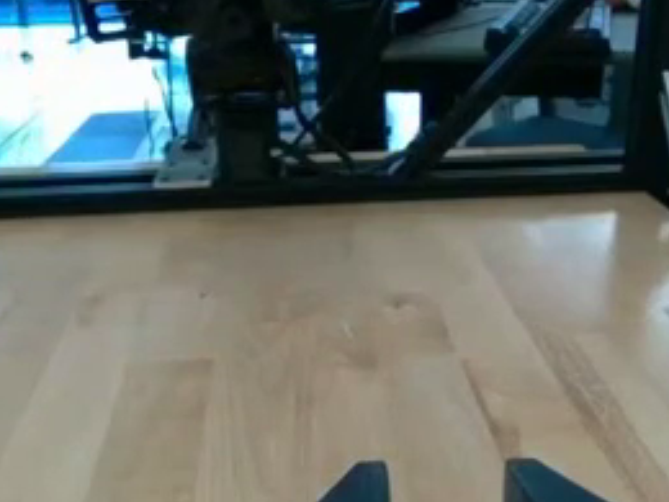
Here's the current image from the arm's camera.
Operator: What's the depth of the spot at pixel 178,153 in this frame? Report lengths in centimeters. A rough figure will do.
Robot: ~84 cm
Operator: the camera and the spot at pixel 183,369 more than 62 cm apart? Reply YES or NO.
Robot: NO
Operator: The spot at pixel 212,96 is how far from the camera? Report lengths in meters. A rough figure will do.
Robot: ~0.72 m
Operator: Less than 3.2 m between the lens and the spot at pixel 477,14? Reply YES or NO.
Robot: YES
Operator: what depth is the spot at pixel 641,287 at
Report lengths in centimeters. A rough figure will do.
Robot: ~55 cm
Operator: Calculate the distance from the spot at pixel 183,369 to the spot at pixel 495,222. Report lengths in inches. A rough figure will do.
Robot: ~13 in
